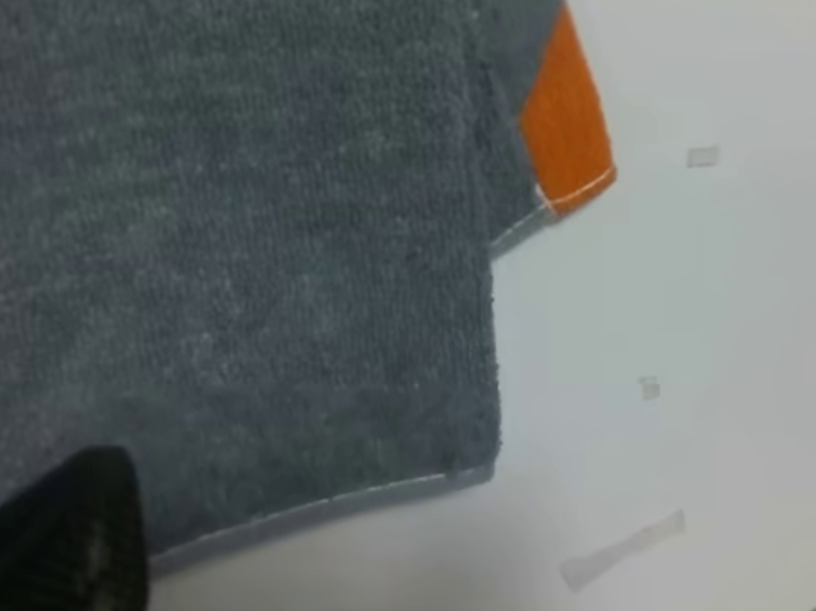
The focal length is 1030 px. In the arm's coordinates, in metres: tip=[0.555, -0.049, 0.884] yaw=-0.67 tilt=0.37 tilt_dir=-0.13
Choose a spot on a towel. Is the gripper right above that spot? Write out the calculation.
Towel: pixel (229, 181)
Going straight down, the gripper lands at: (315, 261)
Error right in the picture ≈ -0.020 m
Error up in the picture ≈ 0.020 m
Picture right, in the arm's axes = (cos(yaw), sin(yaw)) = (cos(-0.67), sin(-0.67)) = (0.784, -0.621)
Picture up, in the arm's axes = (-sin(yaw), cos(yaw)) = (0.621, 0.784)
Move = error right · picture right + error up · picture up = -0.020 · (0.784, -0.621) + 0.020 · (0.621, 0.784) = (-0.003, 0.028) m
Target = tip + move = (0.555, -0.049) + (-0.003, 0.028) = (0.552, -0.021) m
Length of the move = √((-0.003)² + 0.028²) = 0.028 m
Lined up (within 0.02 m)? 0.028 ≥ 0.02, so no
